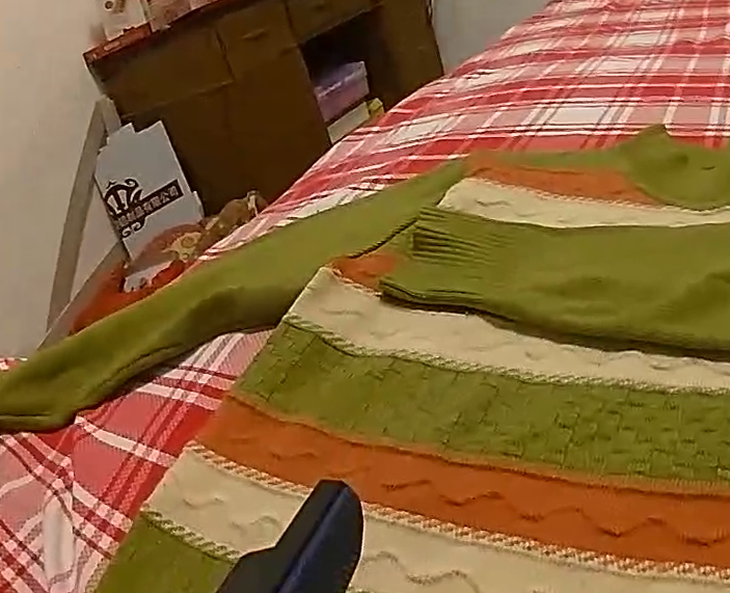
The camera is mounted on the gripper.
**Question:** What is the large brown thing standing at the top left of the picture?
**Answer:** A wooden cabinet or desk

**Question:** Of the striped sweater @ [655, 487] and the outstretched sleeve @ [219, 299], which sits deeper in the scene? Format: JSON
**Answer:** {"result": "outstretched sleeve"}

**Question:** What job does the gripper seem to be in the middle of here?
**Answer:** Folding a sweater

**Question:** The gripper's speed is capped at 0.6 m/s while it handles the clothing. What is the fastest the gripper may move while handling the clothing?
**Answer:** It may move at up to 0.6 m/s.

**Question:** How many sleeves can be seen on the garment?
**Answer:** There are two sleeves.

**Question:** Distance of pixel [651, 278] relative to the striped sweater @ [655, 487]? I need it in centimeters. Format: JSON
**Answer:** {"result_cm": 12.6}

